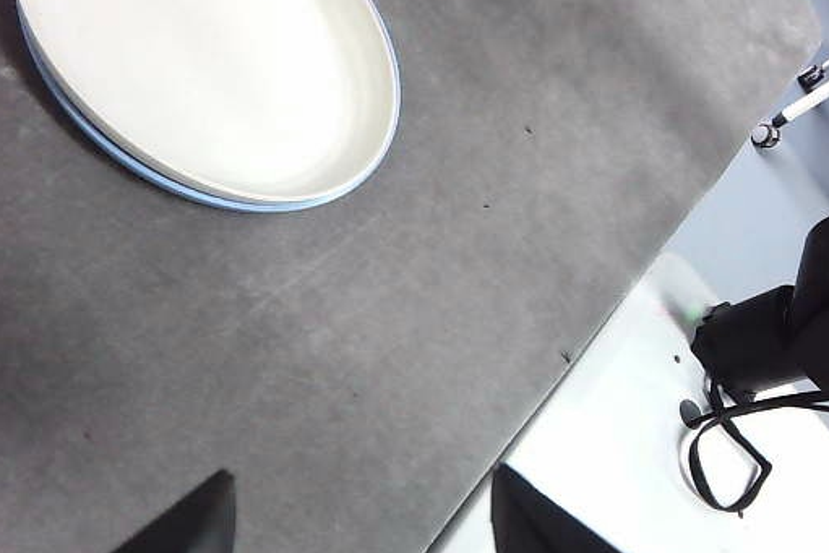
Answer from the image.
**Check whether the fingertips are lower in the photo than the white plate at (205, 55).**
Yep.

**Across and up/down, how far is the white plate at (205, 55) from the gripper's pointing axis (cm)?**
8.6 cm left, 6.1 cm up.

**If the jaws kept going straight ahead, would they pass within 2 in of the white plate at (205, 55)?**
Nope.

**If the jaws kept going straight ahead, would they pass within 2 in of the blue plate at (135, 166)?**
Nope.

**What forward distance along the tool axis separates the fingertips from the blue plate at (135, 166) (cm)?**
Around 23.5 cm.

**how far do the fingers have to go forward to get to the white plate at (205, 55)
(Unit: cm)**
Around 30.8 cm.

